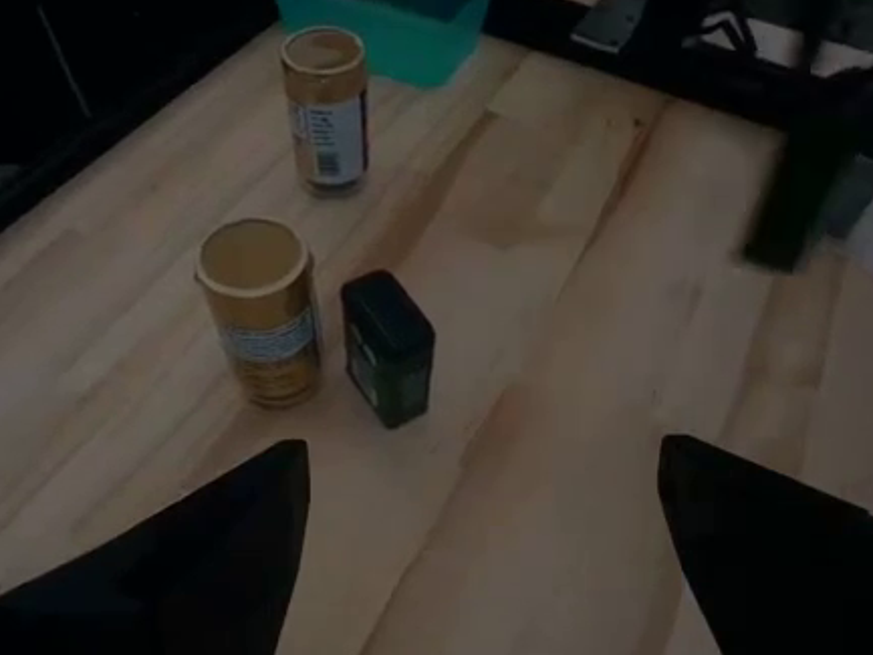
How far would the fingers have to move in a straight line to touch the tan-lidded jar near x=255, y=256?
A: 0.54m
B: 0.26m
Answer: B
